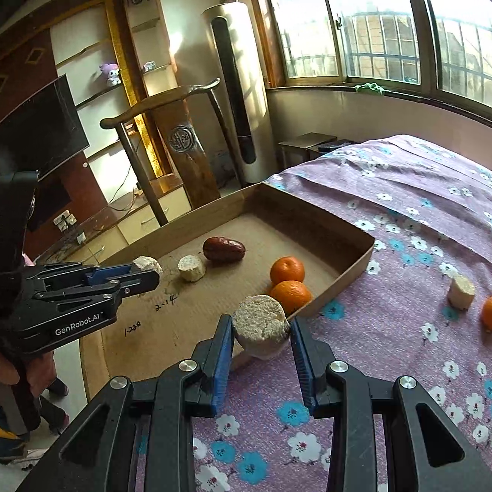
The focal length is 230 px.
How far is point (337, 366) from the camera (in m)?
0.074
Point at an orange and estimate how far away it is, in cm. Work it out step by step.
Location: (291, 294)
Endpoints: (280, 282), (301, 307)
Size in the image = sqrt((301 - 280)^2 + (307 - 282)^2) = 33 px
Real size ≈ 2.8 cm
Depth = focal length * real size / size in the image = 230 * 2.8 / 33 = 19.5 cm
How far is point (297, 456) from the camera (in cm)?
12.3
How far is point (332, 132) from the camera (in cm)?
145.6
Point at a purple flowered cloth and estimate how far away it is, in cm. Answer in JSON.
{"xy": [438, 216], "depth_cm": 27.8}
